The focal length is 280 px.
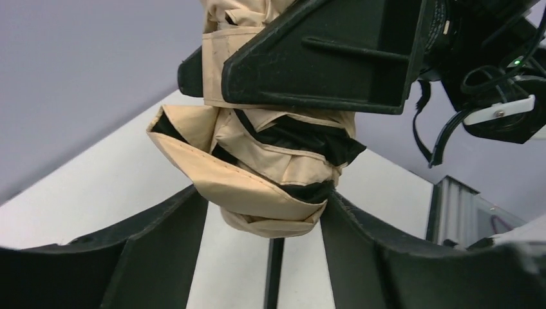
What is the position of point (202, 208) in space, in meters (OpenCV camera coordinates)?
(-0.035, 0.026, 0.141)

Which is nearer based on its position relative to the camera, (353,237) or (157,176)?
(353,237)

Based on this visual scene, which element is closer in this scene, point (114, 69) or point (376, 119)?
point (114, 69)

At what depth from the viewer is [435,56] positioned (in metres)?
0.173

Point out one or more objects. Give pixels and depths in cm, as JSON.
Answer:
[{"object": "folded canopy", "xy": [257, 167], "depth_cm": 11.6}]

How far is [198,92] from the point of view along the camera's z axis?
12.8 centimetres

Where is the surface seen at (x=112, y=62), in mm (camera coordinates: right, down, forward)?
(-303, -181, 525)

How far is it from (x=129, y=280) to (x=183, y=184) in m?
0.515

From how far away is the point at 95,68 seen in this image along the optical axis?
1.642ft

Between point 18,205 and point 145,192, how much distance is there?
19.9cm

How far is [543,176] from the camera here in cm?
63.6

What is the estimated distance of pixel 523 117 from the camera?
197mm

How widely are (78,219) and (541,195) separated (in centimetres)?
100.2

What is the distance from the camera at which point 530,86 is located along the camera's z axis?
0.189m

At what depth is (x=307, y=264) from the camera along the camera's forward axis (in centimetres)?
51.7

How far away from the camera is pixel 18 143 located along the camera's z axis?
0.450 metres

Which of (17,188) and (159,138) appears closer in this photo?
(159,138)

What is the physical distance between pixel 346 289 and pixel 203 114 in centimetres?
8.6
